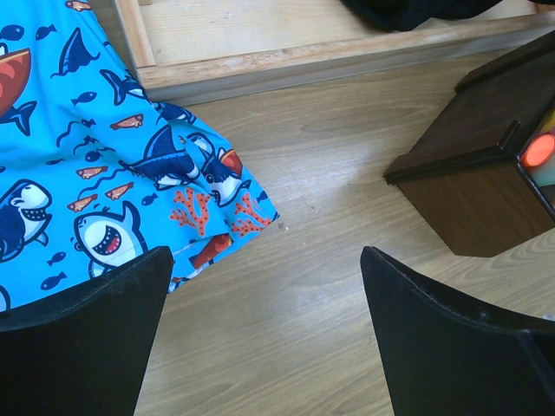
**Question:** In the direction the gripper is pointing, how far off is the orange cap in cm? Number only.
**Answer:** 11.5

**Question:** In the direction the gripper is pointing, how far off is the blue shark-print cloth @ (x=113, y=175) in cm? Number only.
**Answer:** 12.6

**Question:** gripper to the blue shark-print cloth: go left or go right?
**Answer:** left

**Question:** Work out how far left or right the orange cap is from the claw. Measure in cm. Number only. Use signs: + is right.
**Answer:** 20.1

